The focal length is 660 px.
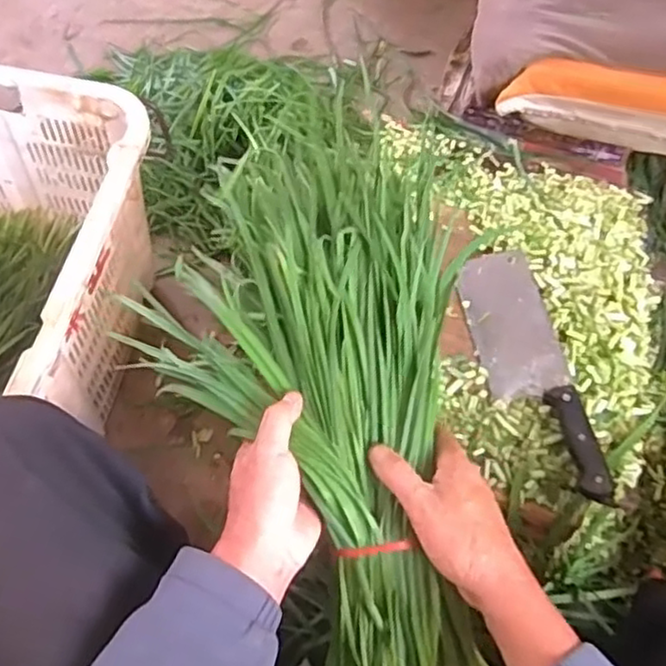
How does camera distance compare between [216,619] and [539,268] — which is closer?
[216,619]

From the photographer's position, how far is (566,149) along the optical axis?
1.274 m

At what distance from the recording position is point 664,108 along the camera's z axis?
0.973 meters

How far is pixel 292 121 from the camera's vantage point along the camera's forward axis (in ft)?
3.507

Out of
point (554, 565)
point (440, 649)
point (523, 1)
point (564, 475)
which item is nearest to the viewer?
point (440, 649)

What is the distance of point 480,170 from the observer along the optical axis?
0.882m

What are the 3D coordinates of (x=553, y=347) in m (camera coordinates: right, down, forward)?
(0.232, 0.013, 0.718)

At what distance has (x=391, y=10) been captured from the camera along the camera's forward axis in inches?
56.65

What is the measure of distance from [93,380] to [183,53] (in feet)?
2.392

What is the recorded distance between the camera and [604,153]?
124.0 centimetres

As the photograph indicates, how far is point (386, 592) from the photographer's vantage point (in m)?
0.509

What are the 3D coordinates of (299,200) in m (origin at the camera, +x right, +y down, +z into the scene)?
(-0.030, -0.117, 0.568)

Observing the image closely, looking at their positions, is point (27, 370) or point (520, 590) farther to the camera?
point (27, 370)

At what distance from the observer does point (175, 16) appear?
55.07 inches

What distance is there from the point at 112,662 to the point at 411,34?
1.344 meters

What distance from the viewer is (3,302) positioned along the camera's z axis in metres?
0.821

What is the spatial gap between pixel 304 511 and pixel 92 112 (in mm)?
564

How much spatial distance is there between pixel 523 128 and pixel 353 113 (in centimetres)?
33.2

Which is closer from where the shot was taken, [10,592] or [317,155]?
[10,592]

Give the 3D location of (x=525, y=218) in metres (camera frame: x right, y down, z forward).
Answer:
(0.235, -0.142, 0.815)

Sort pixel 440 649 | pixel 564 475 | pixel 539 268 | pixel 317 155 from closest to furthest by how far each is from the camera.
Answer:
pixel 440 649, pixel 317 155, pixel 564 475, pixel 539 268

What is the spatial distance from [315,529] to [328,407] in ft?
0.305

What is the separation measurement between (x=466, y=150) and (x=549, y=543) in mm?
509
